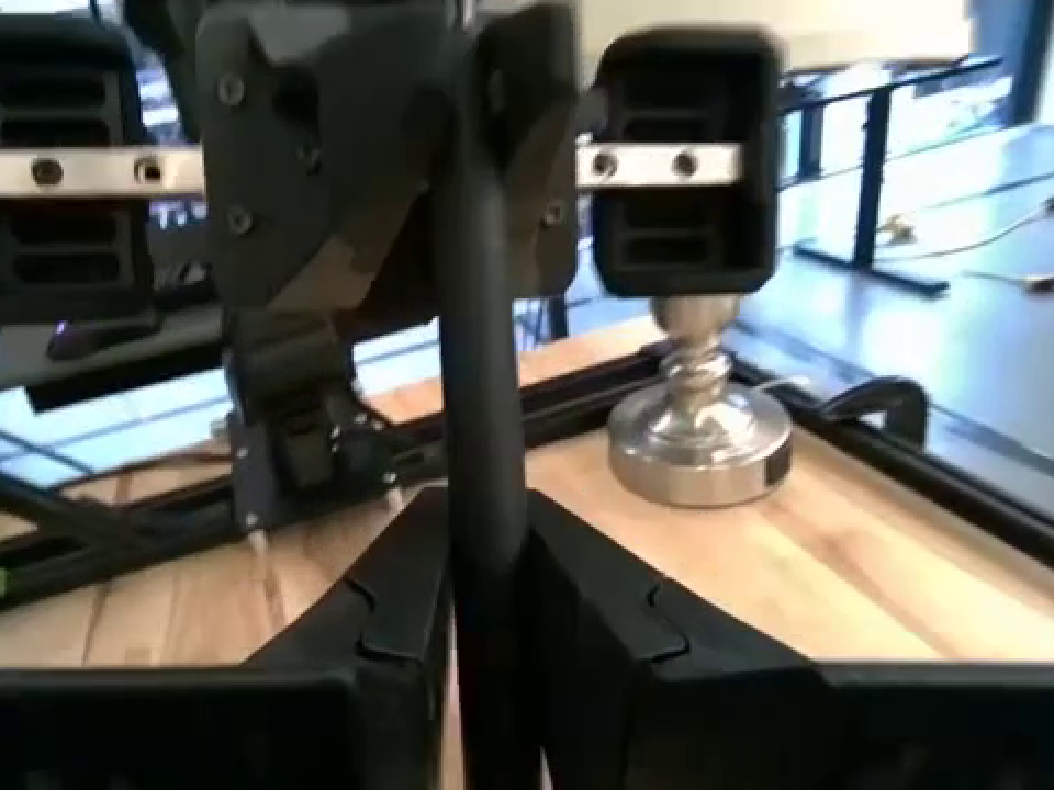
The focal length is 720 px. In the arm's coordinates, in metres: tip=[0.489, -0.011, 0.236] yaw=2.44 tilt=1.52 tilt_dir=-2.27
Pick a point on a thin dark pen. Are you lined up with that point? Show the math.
Thin dark pen: at (486, 330)
Where the gripper would land, going straight down: (490, 521)
Offset right in the picture ≈ 0.004 m
Offset up in the picture ≈ -0.005 m, after correcting for the viewing angle (in raw pixels, the point is above the landing spot)
Picture right, in the arm's axes = (cos(yaw), sin(yaw)) = (cos(2.44), sin(2.44)) = (-0.764, 0.645)
Picture up, in the arm's axes = (-sin(yaw), cos(yaw)) = (-0.645, -0.764)
Move = offset right × picture right + offset up × picture up = 0.004 × (-0.764, 0.645) + (-0.005) × (-0.645, -0.764) = (0.000, 0.006) m
New position = tip + move = (0.489, -0.011) + (0.000, 0.006) = (0.489, -0.005) m
Distance to move = √(0.000² + 0.006²) = 0.006 m
Lined up (within 0.02 m)? 0.006 < 0.02, so yes
